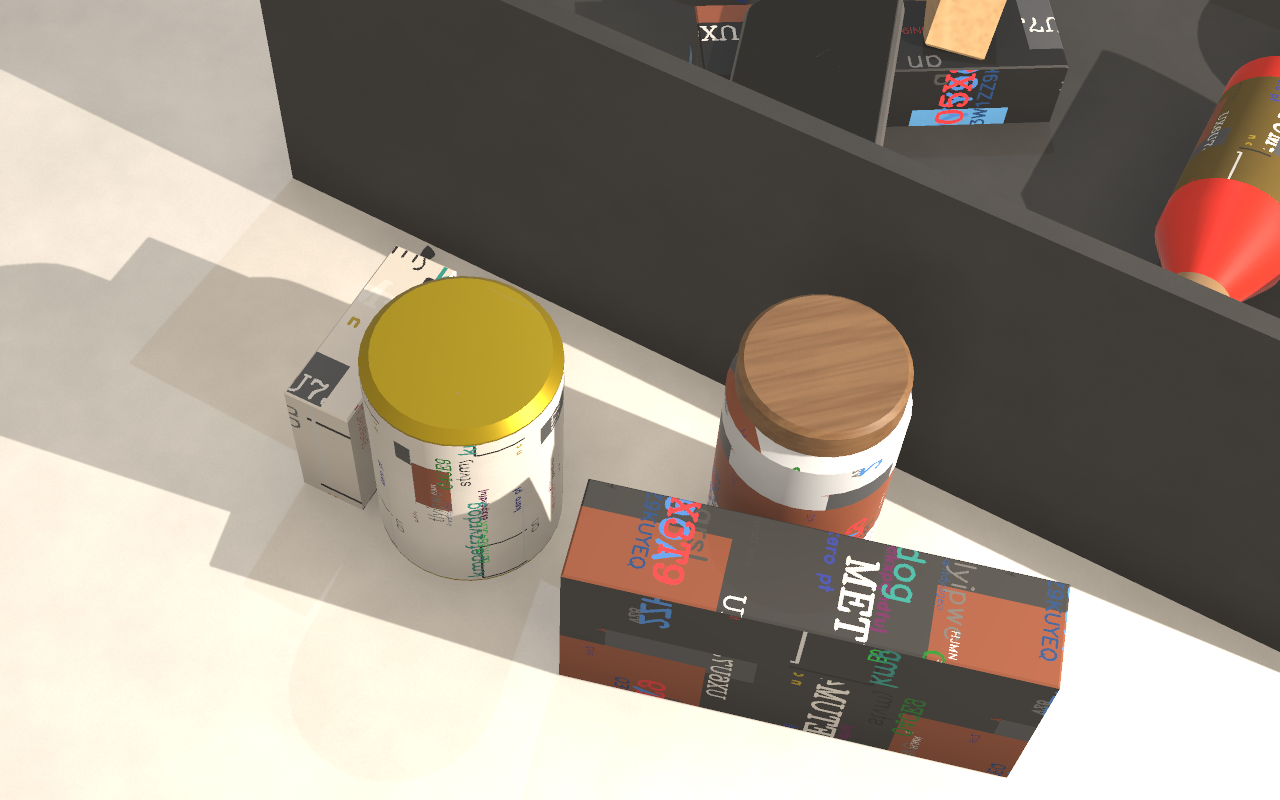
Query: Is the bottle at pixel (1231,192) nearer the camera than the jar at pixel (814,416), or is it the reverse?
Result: Going with the jar.
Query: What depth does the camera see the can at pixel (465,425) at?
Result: It's 23.9 inches away.
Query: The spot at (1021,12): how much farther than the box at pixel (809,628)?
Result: The spot at (1021,12) sits 9.0 inches further back.
